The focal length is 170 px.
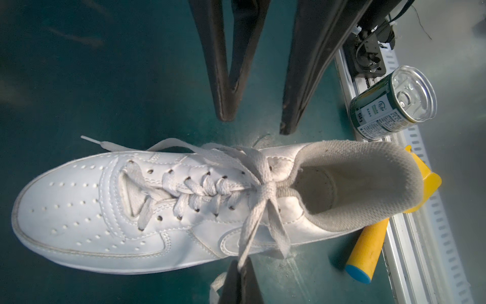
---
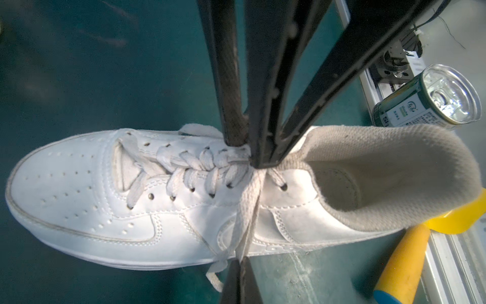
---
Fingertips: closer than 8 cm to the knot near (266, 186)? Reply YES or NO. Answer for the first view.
YES.
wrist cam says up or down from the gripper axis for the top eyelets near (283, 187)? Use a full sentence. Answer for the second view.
Seen from the hand camera, aiming at the top eyelets near (283, 187) calls for a shift up.
